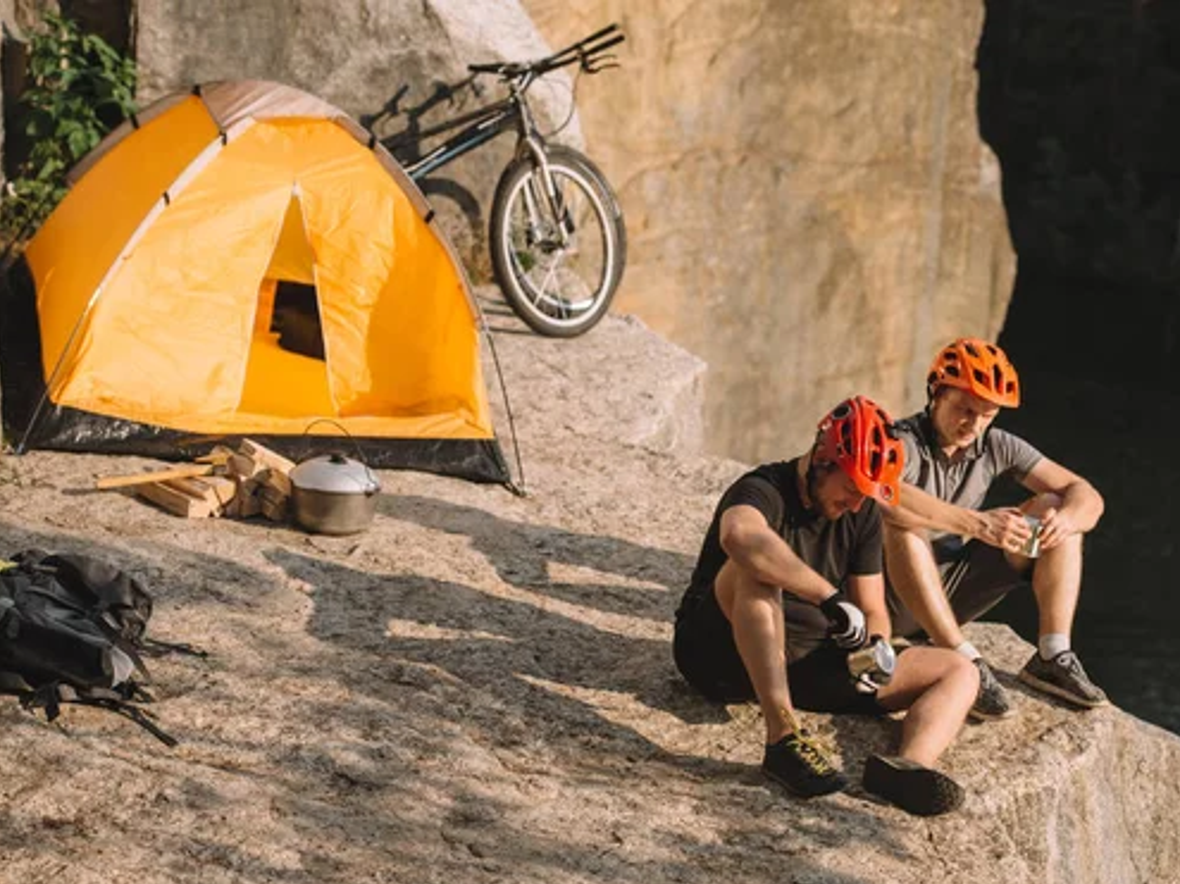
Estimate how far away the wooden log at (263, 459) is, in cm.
871.9
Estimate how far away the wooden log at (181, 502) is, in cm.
840.6
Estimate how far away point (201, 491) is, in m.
8.516
